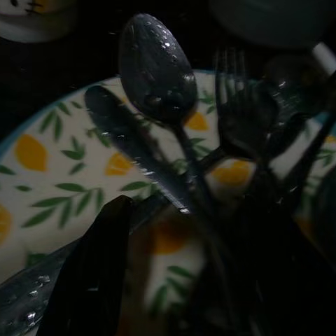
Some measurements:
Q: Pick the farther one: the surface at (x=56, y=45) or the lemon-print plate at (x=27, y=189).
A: The surface at (x=56, y=45)
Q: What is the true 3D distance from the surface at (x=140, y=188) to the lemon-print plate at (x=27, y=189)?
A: About 0.049 meters
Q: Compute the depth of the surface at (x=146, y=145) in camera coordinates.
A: About 0.133 meters
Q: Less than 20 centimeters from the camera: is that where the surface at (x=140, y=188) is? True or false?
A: True
